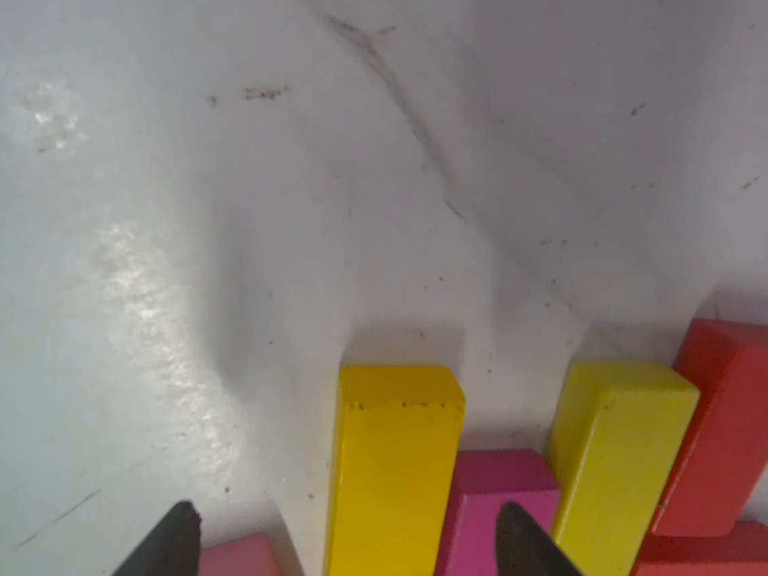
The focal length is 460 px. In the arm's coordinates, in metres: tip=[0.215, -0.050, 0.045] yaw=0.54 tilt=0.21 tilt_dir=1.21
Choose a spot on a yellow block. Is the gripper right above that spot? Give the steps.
Yellow block: at (401, 407)
Spot straight below the gripper: (342, 471)
Gap right in the image ≈ 0.014 m
Gap up in the image ≈ 0.016 m
Image right, in the arm's axes = (cos(yaw), sin(yaw)) = (cos(0.54), sin(0.54)) = (0.858, 0.514)
Image up, in the arm's axes = (-sin(yaw), cos(yaw)) = (-0.514, 0.858)
Move = gap right × image right + gap up × image up = 0.014 × (0.858, 0.514) + 0.016 × (-0.514, 0.858) = (0.004, 0.021) m
Goal = tip + move = (0.215, -0.050) + (0.004, 0.021) = (0.219, -0.029) m
Length of the move = √(0.004² + 0.021²) = 0.021 m
Lined up (within 0.02 m)? 0.021 ≥ 0.02, so no
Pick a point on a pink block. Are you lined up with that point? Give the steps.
Pink block: at (496, 477)
Spot straight below the gripper: (342, 471)
Gap right in the image ≈ 0.043 m
Gap up in the image ≈ -0.010 m
Image right, in the arm's axes = (cos(yaw), sin(yaw)) = (cos(0.54), sin(0.54)) = (0.858, 0.514)
Image up, in the arm's axes = (-sin(yaw), cos(yaw)) = (-0.514, 0.858)
Move = gap right × image right + gap up × image up = 0.043 × (0.858, 0.514) + (-0.010) × (-0.514, 0.858) = (0.042, 0.014) m
Goal = tip + move = (0.215, -0.050) + (0.042, 0.014) = (0.257, -0.036) m
Length of the move = √(0.042² + 0.014²) = 0.044 m
Lined up (within 0.02 m)? 0.044 ≥ 0.02, so no
